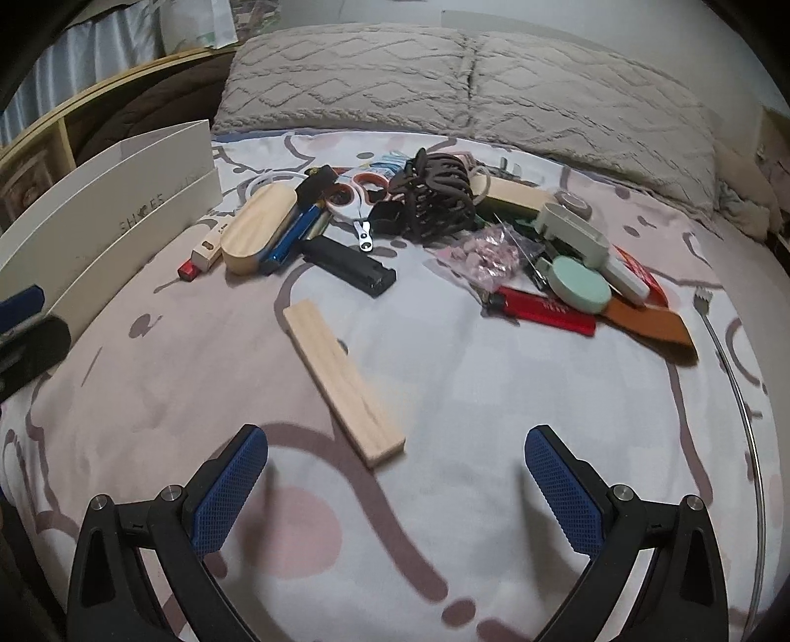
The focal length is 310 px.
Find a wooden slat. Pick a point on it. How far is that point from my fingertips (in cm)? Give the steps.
Where the fingertips would meet: at (400, 424), depth ~ 12.9 cm
Wooden slat: at (376, 437), depth ~ 12.0 cm
Forward = object depth - fingertip depth = 12.0 - 12.9 = -0.9 cm
Right of the fingertips ~ -1.0 cm
Down from the fingertips ~ 0.3 cm
Distance = sqrt(forward**2 + right**2 + down**2) = sqrt((-0.9)**2 + (-1.0)**2 + 0.3**2) = 1.4 cm
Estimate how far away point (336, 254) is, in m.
0.20
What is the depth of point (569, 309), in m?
0.18
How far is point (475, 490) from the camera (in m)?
0.12
